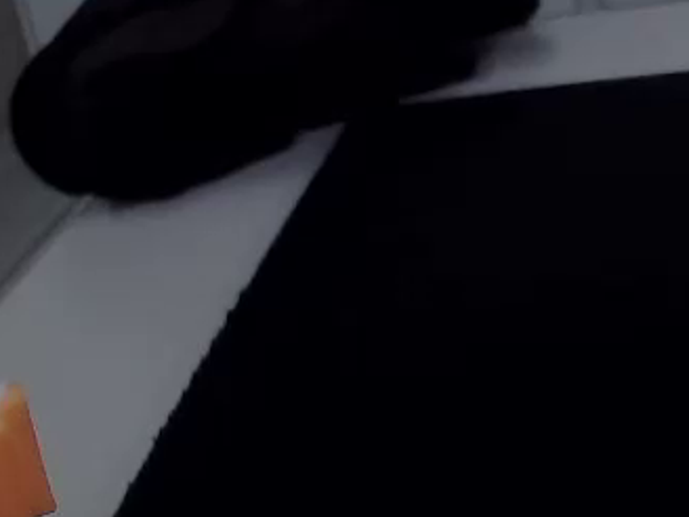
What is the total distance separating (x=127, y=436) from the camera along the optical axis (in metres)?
0.58

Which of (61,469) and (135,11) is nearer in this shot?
(61,469)

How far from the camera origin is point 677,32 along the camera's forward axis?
980 mm

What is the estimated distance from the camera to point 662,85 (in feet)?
2.71

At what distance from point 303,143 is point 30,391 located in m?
0.36

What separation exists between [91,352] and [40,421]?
73 millimetres

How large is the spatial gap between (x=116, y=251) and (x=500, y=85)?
0.35 metres

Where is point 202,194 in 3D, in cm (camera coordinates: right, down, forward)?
(-10.9, -4.8, 87.4)

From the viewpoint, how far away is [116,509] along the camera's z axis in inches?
19.58

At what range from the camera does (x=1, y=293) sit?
277.6 cm

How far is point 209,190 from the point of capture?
2.897ft

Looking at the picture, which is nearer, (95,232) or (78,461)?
(78,461)

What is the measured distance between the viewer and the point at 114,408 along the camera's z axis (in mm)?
610

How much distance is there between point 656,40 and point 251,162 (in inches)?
14.45

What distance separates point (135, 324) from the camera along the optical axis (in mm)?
698

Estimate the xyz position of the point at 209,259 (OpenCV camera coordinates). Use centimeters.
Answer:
(-9.0, 0.1, 76.2)

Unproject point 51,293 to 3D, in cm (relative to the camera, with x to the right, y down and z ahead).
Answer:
(-20.4, 2.4, 77.1)

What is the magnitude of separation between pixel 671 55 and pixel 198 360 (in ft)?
1.67

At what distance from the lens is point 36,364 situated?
2.224 ft

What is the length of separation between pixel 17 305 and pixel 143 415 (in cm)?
21.6

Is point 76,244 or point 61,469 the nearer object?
point 61,469
